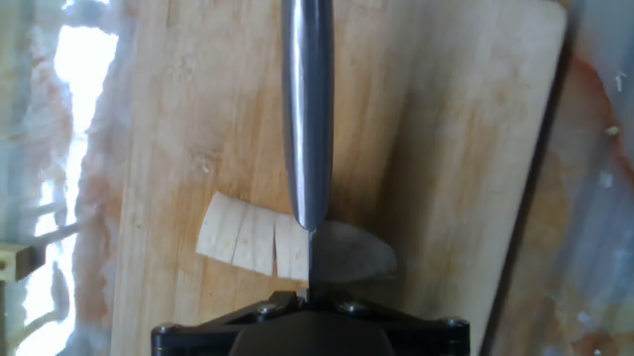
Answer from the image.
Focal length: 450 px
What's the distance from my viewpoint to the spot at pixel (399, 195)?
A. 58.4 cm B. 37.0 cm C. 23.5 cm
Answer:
C. 23.5 cm
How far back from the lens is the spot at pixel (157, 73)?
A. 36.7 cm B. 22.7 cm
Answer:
B. 22.7 cm
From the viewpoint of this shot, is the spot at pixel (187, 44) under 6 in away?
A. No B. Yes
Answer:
A. No
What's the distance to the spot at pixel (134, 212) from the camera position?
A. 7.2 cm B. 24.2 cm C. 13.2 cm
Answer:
B. 24.2 cm
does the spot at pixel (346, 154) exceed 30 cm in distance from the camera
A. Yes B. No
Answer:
B. No
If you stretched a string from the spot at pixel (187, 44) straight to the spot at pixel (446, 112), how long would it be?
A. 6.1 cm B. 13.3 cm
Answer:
B. 13.3 cm
